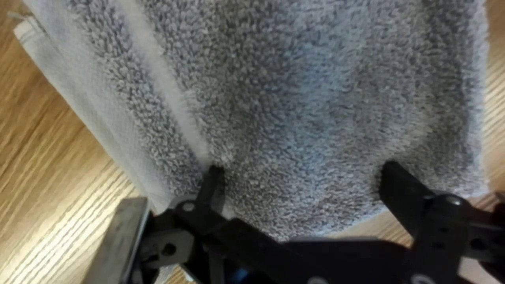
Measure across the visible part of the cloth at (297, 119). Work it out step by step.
Real span ≈ 20.1 cm
Endpoints: (82, 119), (483, 119)
Span in the image = 483 - 82 = 401 px
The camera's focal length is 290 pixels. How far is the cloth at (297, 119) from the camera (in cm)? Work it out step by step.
Distance from the camera = focal length · real span / span in the image = 290 · 20.1 / 401 = 14.5 cm
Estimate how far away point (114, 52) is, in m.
0.13
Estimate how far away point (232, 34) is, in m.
0.13
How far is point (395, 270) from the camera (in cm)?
8.1
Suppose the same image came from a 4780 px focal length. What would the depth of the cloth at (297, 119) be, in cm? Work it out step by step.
Distance from the camera = focal length · real span / span in the image = 4780 · 20.1 / 401 = 239.6 cm
